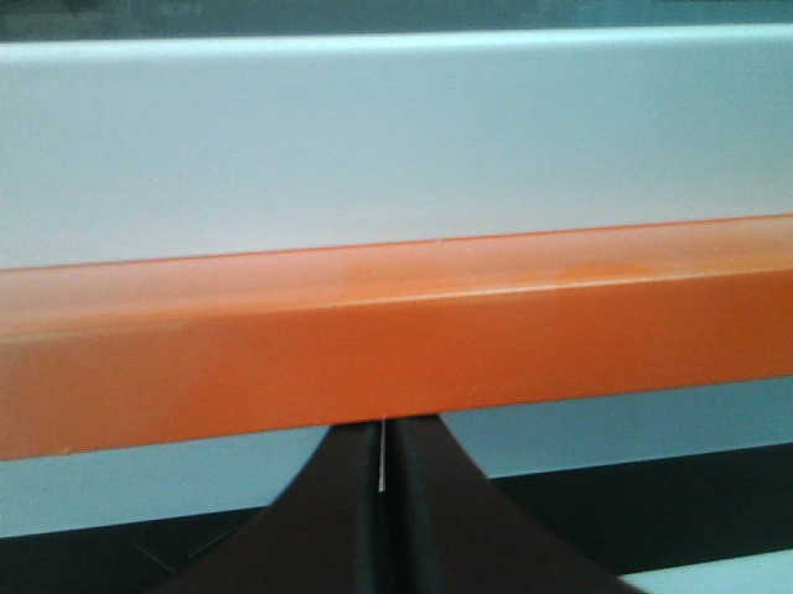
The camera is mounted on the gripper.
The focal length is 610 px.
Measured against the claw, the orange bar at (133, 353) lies left.
